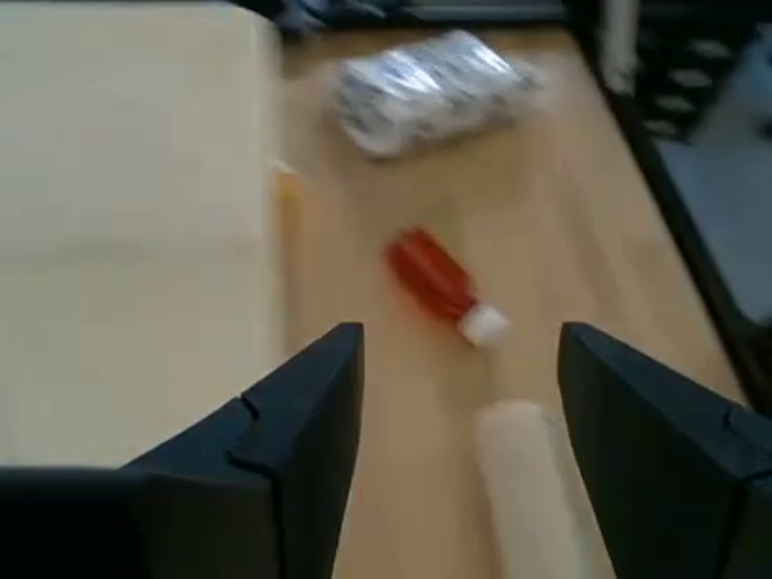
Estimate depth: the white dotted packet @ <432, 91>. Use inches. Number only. 21.4
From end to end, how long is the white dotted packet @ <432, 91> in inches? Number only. 7.3
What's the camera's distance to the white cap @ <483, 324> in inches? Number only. 17.5
